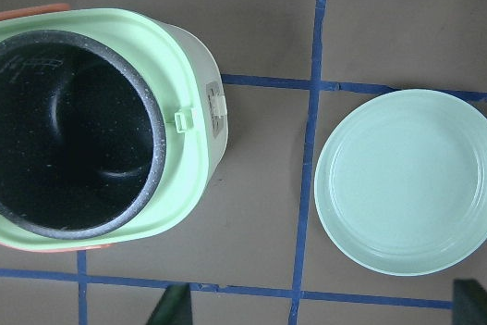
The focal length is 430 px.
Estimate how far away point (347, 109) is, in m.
0.454
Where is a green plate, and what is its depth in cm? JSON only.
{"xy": [411, 179], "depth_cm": 45.9}
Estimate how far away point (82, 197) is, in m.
0.354
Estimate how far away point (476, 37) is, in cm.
43.7
